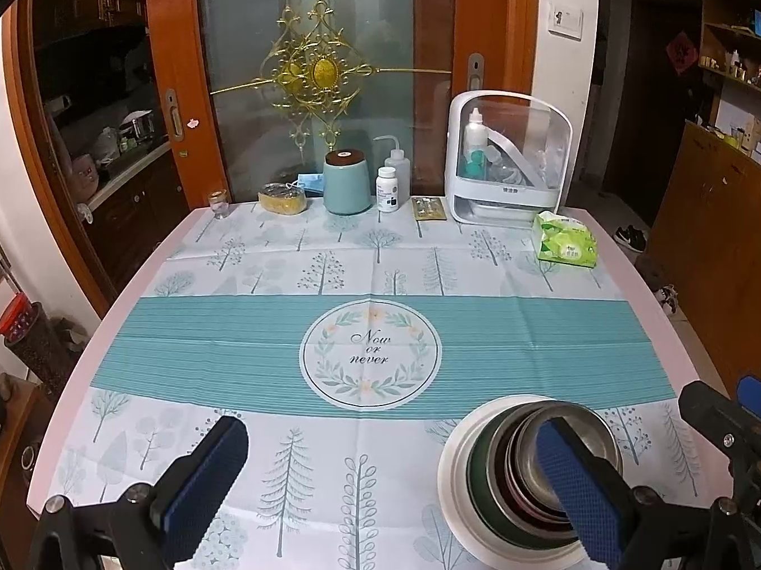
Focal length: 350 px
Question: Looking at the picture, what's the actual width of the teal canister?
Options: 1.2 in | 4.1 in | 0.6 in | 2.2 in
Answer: 4.1 in

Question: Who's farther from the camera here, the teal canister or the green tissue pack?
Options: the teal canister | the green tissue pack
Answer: the teal canister

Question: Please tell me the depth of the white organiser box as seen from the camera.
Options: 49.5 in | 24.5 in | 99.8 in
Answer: 24.5 in

